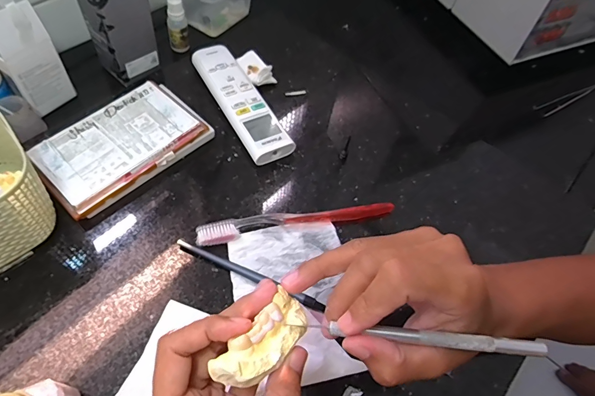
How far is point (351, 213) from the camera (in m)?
0.349
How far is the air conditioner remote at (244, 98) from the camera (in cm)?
42.5
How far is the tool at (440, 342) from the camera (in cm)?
20.5
